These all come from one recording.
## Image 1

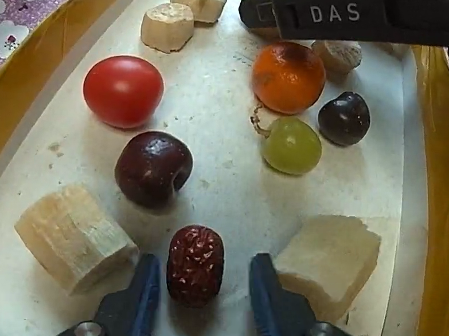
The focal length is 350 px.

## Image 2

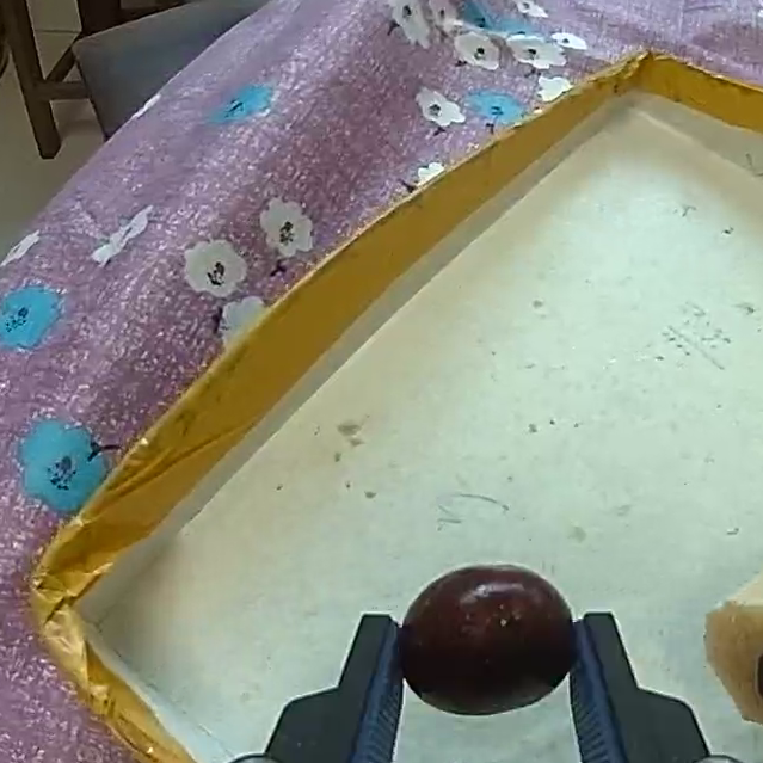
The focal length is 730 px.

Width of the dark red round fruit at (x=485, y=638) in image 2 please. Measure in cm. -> It measures about 2.7 cm.
